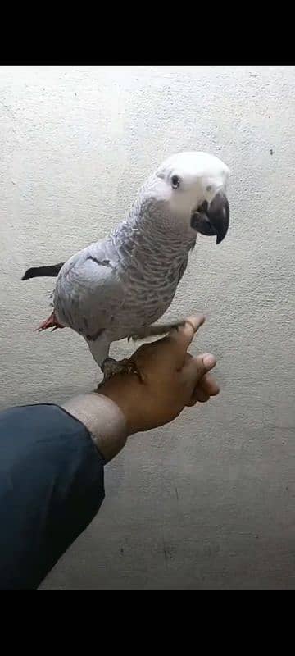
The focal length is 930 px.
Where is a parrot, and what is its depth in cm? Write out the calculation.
Location: (139, 259)
Endpoints: (80, 334), (220, 159)
Size in the image = sqrt((220 - 80)^2 + (334 - 159)^2) = 224 px
Physical size ≈ 23.0 cm
Depth = focal length * physical size / size in the image = 930 * 23.0 / 224 = 95.5 cm
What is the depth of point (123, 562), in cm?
119.0
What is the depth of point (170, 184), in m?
0.898
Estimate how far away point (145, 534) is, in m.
1.188
